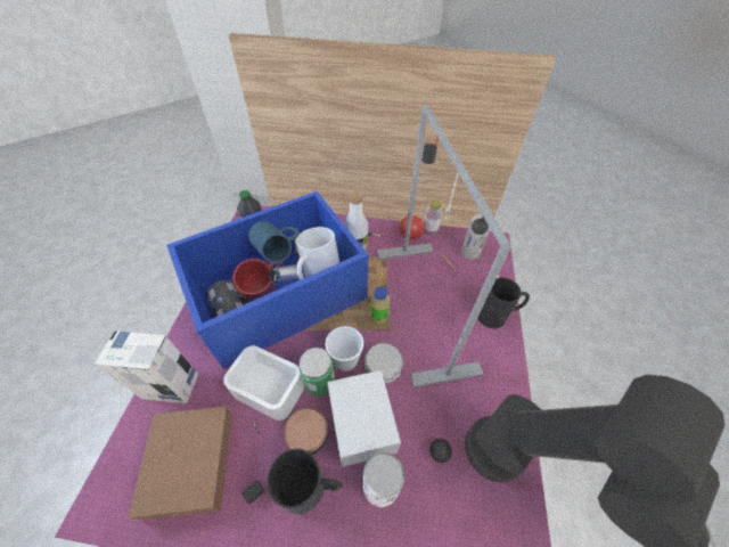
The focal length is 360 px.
Depth reading at the can at (383, 479)? approximately 57.2 cm
Depth reading at pixel (90, 448)? approximately 144.7 cm
Depth reading at the bottle at (379, 305)? approximately 82.9 cm
